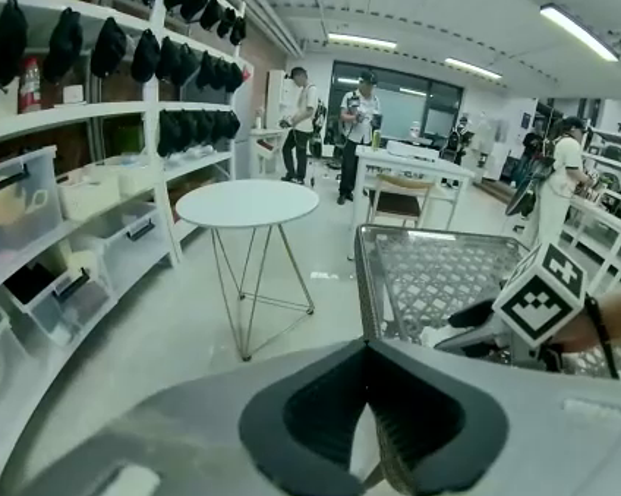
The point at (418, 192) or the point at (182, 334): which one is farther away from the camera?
The point at (418, 192), I'd say.
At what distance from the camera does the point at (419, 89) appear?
Its depth is about 3.68 meters.
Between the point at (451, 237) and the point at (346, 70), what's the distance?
About 4.99 meters.
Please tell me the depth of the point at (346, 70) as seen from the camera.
It's 3.88 meters away.
